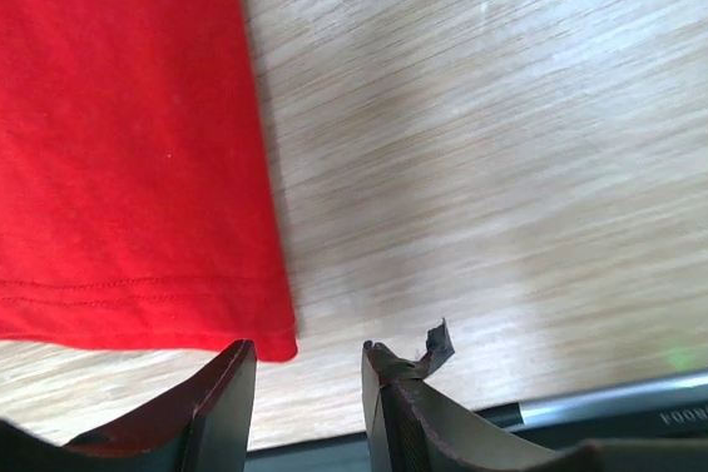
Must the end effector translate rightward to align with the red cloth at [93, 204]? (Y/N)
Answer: N.
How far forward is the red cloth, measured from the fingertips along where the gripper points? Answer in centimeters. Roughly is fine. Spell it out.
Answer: Three centimetres.
